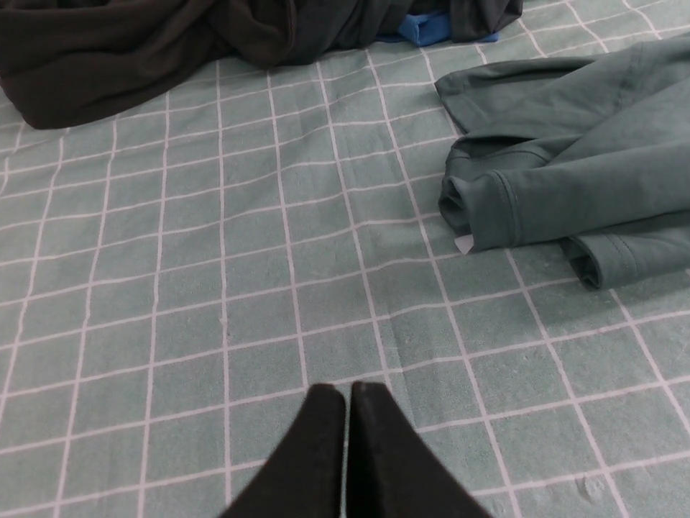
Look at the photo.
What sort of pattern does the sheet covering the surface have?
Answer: A grid of pale lines
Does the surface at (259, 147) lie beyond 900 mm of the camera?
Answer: No
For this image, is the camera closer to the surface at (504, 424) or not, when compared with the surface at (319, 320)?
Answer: Yes
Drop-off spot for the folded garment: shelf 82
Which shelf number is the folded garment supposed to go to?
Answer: Shelf 82
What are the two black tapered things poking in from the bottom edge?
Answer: Gripper fingers
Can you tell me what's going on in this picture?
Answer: A black two-fingered gripper is held over a cloth-covered surface, with some dark fabric at the top left and a folded grey-green garment on the right.
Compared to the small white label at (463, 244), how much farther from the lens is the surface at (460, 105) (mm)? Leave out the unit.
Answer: 110
